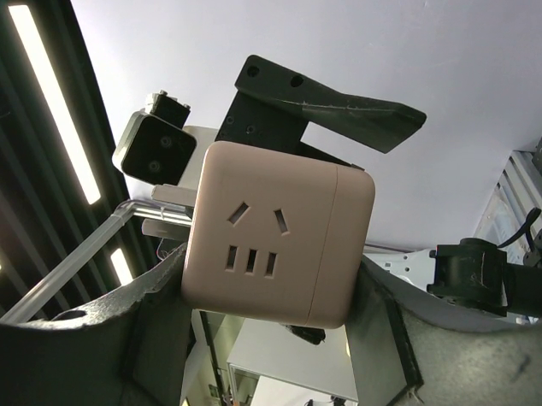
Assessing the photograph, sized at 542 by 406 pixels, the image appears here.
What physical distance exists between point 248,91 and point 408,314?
0.160 meters

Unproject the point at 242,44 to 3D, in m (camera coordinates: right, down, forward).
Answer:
(-0.055, -0.305, 0.644)

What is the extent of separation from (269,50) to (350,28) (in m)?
0.151

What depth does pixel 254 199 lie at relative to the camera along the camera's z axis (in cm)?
10.2

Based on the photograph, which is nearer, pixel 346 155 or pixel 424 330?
pixel 424 330

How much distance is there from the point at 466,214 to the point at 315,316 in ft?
2.437

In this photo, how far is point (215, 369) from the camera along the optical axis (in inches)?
141.03

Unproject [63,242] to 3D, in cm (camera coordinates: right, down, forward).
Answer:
(-146.3, 27.7, 234.9)

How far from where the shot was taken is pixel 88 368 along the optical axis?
0.197 feet

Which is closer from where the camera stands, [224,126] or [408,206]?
[224,126]

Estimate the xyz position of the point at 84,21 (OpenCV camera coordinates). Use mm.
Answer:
(-399, -388, 715)

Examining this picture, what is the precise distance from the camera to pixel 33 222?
2.105 meters

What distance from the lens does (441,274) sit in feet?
1.351

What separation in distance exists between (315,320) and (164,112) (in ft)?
0.556

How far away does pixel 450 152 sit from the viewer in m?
0.656

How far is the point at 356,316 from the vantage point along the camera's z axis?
0.373 feet

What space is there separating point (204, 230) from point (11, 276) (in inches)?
99.45

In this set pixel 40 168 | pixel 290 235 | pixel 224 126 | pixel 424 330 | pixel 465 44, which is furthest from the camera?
pixel 40 168

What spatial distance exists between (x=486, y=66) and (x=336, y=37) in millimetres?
254

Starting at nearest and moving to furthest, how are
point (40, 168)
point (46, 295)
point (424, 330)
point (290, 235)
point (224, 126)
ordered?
point (424, 330)
point (290, 235)
point (224, 126)
point (46, 295)
point (40, 168)

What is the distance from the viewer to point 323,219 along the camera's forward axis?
10.3 centimetres

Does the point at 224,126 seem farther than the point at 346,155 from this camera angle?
No

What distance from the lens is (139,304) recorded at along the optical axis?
0.083 meters
